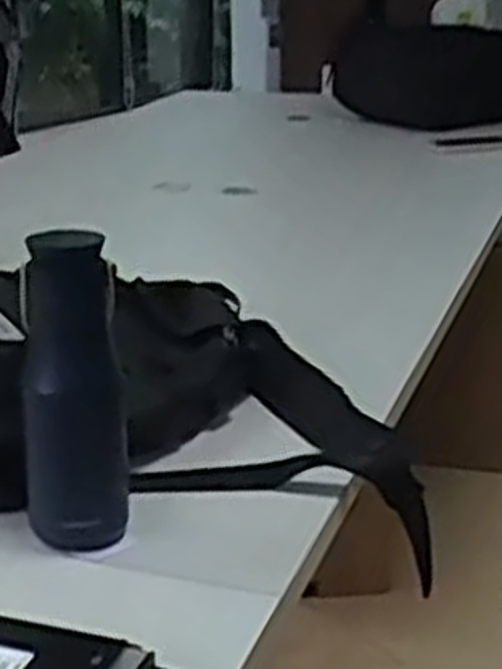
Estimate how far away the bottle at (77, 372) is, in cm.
80.9
